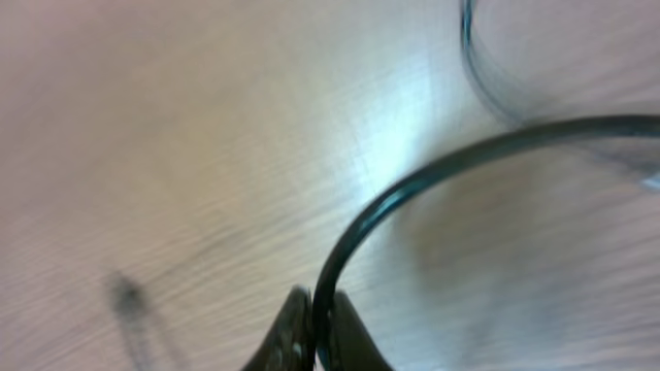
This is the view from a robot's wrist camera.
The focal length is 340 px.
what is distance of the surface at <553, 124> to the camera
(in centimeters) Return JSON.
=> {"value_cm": 17.1}
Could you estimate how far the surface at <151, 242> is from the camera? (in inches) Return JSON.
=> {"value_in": 10.4}
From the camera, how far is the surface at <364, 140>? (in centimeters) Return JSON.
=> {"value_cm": 20.3}
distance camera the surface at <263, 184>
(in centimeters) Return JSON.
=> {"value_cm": 22.7}
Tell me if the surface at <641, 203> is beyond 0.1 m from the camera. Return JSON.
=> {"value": true}
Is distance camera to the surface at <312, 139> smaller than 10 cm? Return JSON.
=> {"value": false}
